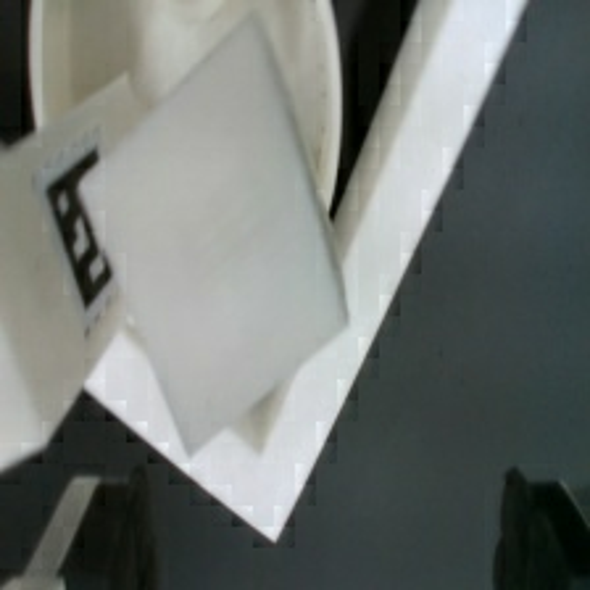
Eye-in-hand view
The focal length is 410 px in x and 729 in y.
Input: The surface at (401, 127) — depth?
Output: 14 centimeters
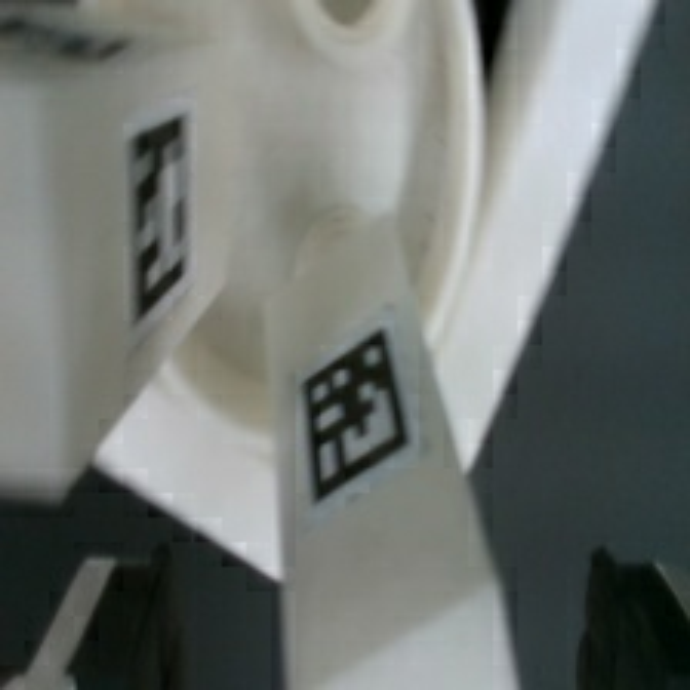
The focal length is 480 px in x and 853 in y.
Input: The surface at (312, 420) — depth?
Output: 10 centimeters
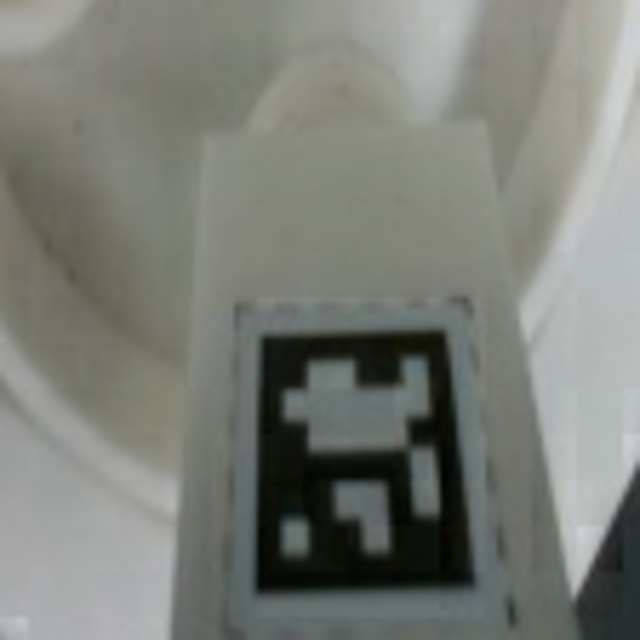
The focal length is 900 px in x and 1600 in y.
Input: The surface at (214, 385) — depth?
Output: 8 centimeters
